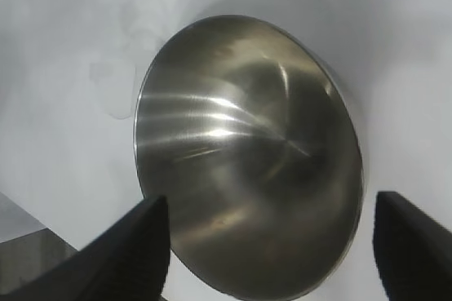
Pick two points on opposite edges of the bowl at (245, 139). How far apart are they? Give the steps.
Actual span ~ 19.6 cm
Edge pixels: (183, 29), (315, 286)
Span in the image = sqrt((315 - 183)**2 + (286 - 29)**2) = 289 px
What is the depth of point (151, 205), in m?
0.109
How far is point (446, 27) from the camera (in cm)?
28.8
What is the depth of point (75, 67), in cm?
49.3
